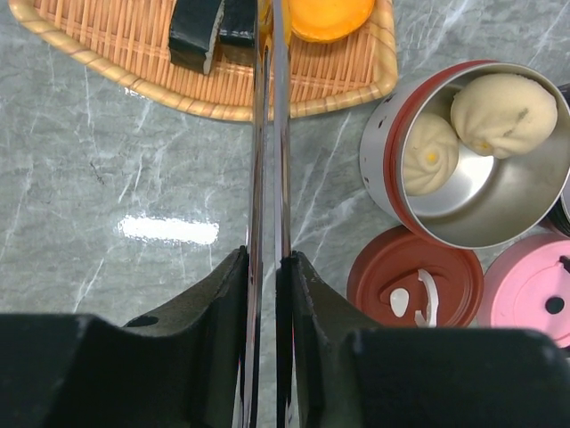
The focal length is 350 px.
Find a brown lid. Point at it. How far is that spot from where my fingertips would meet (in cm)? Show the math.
Where the fingertips would meet: pixel (269, 257), depth ≈ 14.9 cm
Brown lid: pixel (388, 263), depth ≈ 28.4 cm
Forward = object depth - fingertip depth = 28.4 - 14.9 = 13.5 cm
Right of the fingertips ≈ 9.2 cm
Down from the fingertips ≈ 2.1 cm
Total distance = √(forward² + right² + down²) = √(13.5² + 9.2² + 2.1²) = 16.5 cm
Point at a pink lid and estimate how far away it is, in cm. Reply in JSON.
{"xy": [527, 281], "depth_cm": 29.8}
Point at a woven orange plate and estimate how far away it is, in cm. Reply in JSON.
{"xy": [118, 37], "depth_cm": 22.1}
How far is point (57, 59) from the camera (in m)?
0.240
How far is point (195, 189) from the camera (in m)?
0.270
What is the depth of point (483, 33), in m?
0.263
